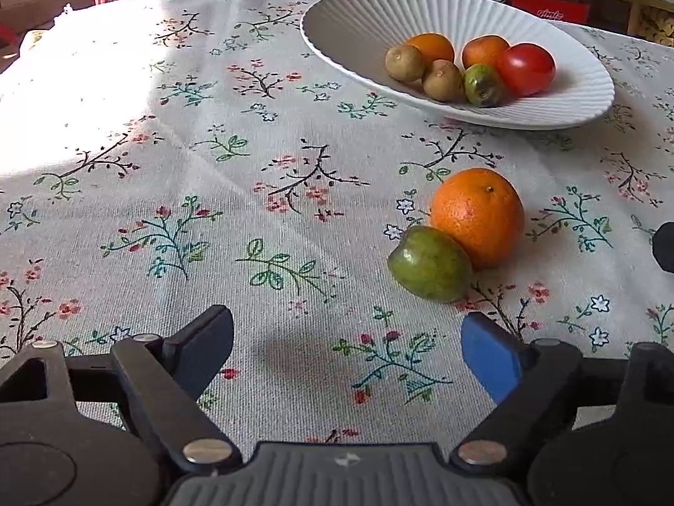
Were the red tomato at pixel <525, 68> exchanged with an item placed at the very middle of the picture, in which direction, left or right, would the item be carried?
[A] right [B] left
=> [A] right
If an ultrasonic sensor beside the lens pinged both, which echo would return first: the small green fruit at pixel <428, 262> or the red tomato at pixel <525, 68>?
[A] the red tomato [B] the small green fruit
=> [B] the small green fruit
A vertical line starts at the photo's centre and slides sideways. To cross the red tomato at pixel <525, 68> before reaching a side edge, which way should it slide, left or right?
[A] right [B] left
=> [A] right
